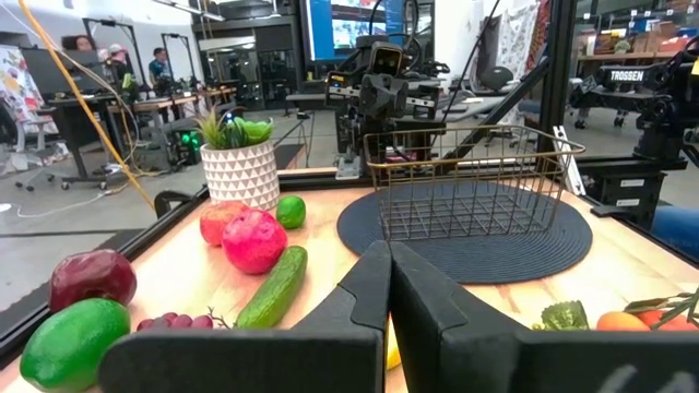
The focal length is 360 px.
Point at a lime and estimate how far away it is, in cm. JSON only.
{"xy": [292, 206], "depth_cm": 56.7}
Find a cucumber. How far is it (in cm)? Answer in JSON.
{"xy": [260, 316], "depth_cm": 33.1}
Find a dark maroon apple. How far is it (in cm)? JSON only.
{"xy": [93, 274], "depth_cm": 36.3}
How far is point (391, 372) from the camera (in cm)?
29.3
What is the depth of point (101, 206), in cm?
344.5
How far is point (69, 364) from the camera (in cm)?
27.1
